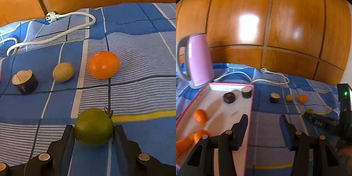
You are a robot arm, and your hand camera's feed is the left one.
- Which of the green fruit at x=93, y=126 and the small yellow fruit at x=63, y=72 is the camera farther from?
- the small yellow fruit
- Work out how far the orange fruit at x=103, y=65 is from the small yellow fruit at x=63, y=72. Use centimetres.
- 5.4 cm
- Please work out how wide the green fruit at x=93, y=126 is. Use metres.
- 0.031 m
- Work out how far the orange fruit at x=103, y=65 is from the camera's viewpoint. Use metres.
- 0.167 m
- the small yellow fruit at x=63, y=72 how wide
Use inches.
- 1.2 in
